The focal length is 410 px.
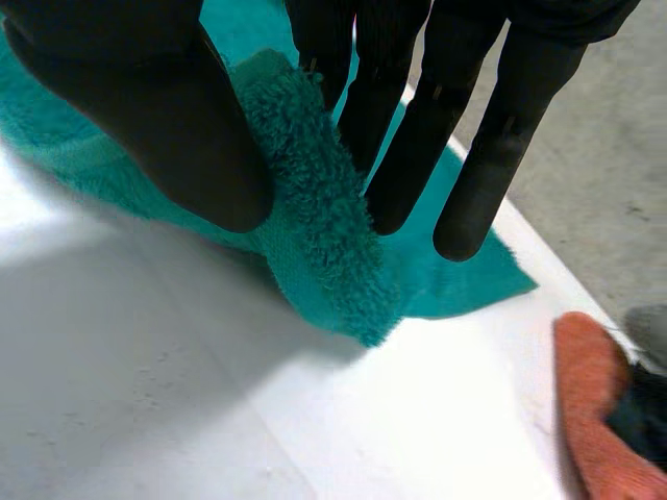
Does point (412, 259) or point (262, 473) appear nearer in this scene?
point (262, 473)

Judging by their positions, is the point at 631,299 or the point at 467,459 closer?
the point at 467,459

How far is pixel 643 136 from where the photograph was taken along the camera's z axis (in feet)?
1.632

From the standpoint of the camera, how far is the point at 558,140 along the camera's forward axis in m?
0.540

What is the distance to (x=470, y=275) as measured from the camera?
0.315m

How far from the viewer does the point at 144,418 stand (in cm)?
11.5

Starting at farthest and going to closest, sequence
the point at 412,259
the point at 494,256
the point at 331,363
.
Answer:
the point at 494,256 → the point at 412,259 → the point at 331,363

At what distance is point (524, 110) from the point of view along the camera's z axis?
0.114 metres

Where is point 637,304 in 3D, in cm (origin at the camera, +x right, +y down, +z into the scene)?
(41.2, 7.8, 54.4)

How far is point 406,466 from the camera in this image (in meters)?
0.164

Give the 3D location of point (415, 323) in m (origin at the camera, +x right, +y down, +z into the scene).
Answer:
(0.047, 0.042, 0.227)

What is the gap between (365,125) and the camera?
0.439 ft

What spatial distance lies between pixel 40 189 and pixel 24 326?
0.170 feet

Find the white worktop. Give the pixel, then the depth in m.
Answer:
(157, 406), 0.119 m

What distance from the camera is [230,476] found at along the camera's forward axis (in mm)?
119

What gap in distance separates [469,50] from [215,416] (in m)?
0.132

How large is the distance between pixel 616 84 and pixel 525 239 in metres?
0.214

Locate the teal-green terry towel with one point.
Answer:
(322, 239)
